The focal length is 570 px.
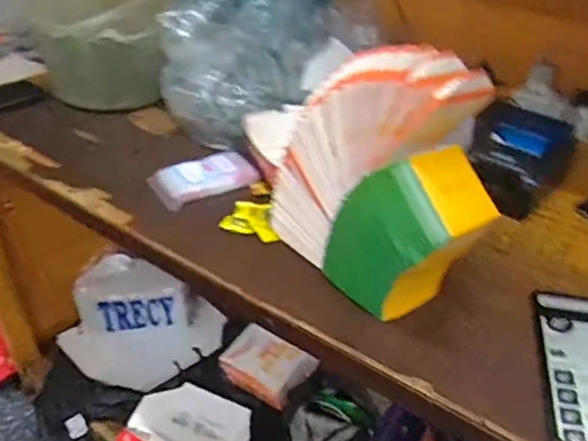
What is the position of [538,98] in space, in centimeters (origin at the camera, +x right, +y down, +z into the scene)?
(48.4, -24.1, 109.7)

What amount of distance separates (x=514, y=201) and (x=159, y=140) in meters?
0.629

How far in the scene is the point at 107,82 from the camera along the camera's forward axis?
3.454 feet

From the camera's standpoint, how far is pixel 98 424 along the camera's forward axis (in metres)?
1.337

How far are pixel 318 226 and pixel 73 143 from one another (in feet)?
2.134

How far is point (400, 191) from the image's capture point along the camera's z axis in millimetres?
555

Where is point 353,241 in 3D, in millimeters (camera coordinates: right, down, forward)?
(67, 23, 640)

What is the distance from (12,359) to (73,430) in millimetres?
292

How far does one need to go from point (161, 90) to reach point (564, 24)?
2.539 ft

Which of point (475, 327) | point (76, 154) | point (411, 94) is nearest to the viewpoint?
point (411, 94)

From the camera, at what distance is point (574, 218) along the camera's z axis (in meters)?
0.809

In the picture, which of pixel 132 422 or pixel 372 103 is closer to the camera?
pixel 372 103

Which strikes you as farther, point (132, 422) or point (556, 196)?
point (132, 422)

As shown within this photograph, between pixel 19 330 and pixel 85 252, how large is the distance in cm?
23.0

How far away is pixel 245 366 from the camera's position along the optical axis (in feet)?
4.134

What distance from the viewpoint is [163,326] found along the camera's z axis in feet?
4.890

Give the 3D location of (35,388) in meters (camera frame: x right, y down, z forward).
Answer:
(-0.608, 0.399, 1.426)

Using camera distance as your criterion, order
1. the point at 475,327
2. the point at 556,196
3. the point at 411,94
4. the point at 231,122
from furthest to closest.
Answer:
the point at 231,122, the point at 556,196, the point at 475,327, the point at 411,94

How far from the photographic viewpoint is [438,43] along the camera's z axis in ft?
4.592

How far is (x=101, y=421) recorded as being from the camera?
1.338 m

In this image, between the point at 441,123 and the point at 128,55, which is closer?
the point at 441,123

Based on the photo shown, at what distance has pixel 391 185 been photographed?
55.8 cm

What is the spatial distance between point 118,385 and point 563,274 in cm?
110.4
